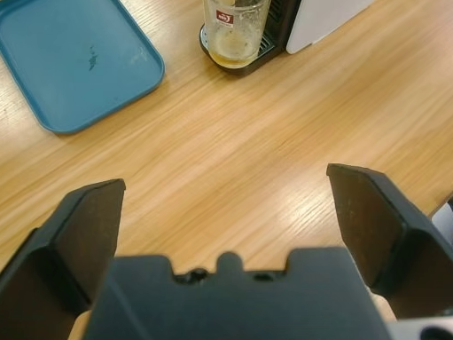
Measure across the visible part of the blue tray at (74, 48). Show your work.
True span ≈ 17.3 cm
Opposite edges: (14, 79), (130, 15)
Apparent span = √((130 − 14)² + (79 − 15)²) = 132 px
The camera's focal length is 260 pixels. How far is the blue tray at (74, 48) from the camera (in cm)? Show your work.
Depth = focal length × true span ÷ apparent span = 260 × 17.3 ÷ 132 = 34.1 cm
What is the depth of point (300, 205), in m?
0.320
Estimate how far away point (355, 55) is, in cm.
37.1
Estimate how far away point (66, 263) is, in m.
0.077
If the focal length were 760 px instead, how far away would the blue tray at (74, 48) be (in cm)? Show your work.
Depth = focal length × true span ÷ apparent span = 760 × 17.3 ÷ 132 = 99.6 cm
